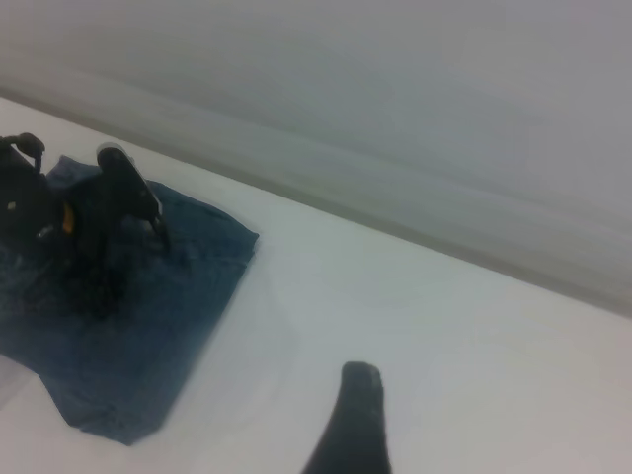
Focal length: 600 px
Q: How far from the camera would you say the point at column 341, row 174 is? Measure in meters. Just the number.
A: 0.755
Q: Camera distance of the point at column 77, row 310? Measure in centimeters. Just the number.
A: 62.2
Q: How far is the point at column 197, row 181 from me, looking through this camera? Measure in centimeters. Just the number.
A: 73.0
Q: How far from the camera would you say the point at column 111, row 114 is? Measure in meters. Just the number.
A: 0.825
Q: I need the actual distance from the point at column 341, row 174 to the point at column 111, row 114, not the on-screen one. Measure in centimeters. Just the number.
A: 33.1
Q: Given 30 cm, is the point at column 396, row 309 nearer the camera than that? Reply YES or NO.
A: NO
